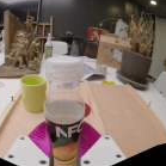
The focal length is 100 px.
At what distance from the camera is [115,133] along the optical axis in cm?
27.0

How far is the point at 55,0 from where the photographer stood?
1850 mm

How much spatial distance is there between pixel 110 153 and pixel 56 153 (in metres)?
0.09

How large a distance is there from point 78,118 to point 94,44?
1958 millimetres

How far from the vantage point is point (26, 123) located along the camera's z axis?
0.24m

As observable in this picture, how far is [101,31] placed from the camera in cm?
192.7

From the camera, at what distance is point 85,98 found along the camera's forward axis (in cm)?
41.3

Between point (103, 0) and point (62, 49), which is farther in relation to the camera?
point (103, 0)

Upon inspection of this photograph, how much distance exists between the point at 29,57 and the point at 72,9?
7.207 ft

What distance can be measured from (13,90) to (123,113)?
0.45m

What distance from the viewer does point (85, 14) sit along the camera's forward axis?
7.097 ft

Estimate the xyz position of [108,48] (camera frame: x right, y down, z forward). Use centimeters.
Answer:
(23.0, -30.1, 87.1)

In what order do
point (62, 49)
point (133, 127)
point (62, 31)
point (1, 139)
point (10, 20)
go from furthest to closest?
point (62, 31) → point (62, 49) → point (10, 20) → point (133, 127) → point (1, 139)

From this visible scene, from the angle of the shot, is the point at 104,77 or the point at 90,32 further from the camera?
the point at 90,32

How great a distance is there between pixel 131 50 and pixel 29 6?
2.45m

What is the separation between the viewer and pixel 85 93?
17.49 inches

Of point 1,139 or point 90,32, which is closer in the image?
point 1,139

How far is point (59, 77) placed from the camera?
8.6cm

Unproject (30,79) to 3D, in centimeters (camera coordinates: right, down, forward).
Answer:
(-16.7, -1.1, 30.4)

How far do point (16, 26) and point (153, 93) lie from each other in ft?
3.47

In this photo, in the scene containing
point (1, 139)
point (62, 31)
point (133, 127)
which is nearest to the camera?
point (1, 139)

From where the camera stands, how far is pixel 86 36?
2.30 meters

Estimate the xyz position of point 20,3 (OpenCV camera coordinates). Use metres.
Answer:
(-1.384, -1.956, 1.588)
